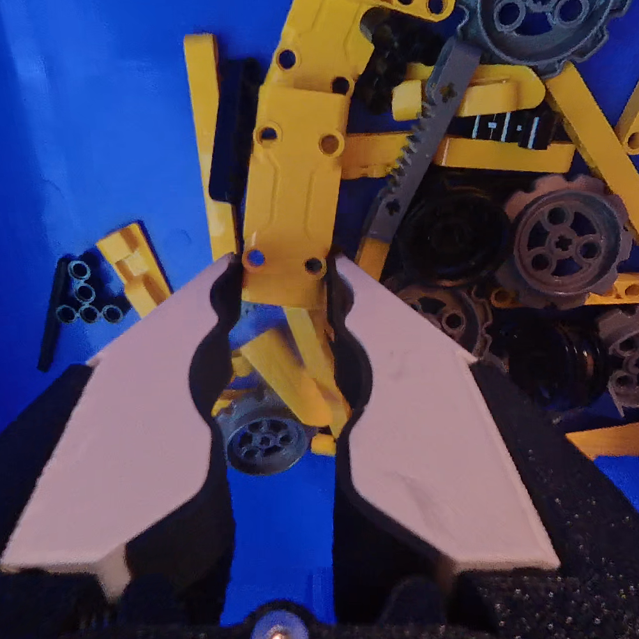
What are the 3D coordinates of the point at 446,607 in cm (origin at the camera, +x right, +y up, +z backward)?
(1.6, -3.7, -6.6)

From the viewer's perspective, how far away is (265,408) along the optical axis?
17.7 centimetres

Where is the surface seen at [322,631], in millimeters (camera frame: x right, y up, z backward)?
(0, -33, -55)

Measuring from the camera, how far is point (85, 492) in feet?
0.230

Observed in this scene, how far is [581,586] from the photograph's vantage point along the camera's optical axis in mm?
63

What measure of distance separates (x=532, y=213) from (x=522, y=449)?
9.1 cm

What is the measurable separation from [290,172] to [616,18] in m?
0.096

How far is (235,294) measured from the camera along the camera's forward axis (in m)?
0.125

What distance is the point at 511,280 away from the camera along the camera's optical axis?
0.156 metres

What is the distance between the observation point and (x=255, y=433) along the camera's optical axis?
0.601 feet

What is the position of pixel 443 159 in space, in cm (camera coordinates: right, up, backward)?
(3.5, 4.5, -14.9)

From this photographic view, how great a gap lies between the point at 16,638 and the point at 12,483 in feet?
0.074

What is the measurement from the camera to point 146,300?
16.8cm

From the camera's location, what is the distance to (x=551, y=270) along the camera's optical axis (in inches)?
6.14

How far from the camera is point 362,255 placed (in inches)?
6.18
